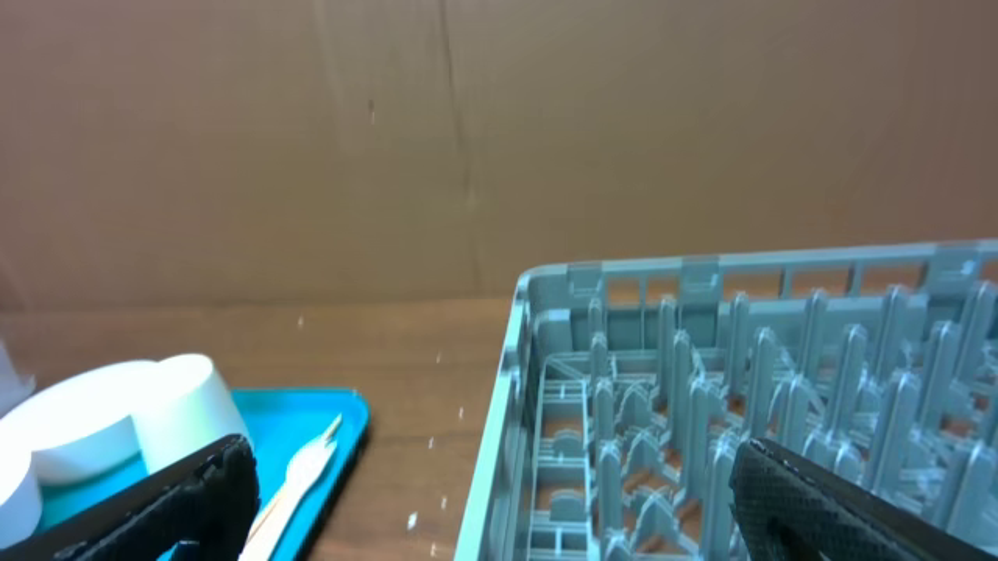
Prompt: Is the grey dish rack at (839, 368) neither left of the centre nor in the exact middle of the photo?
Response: yes

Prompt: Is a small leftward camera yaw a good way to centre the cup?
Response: yes

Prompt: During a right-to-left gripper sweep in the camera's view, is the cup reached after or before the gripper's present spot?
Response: after

